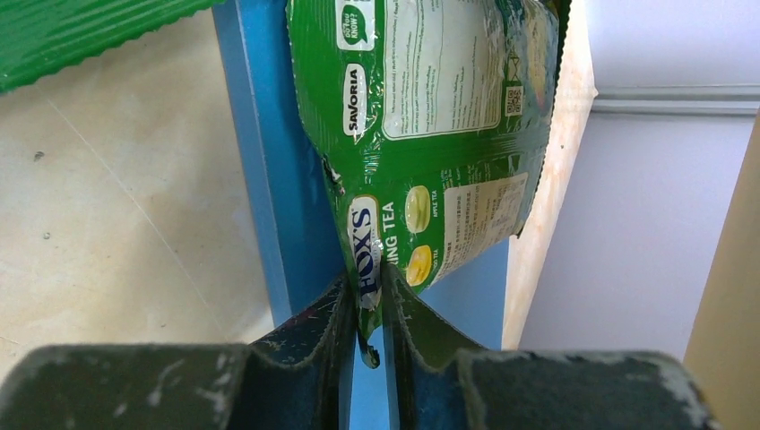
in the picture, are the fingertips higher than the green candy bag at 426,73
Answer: No.
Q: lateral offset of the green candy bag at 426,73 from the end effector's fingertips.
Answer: For the green candy bag at 426,73: 0.021 m right.
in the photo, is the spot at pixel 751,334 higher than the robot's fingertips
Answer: No.
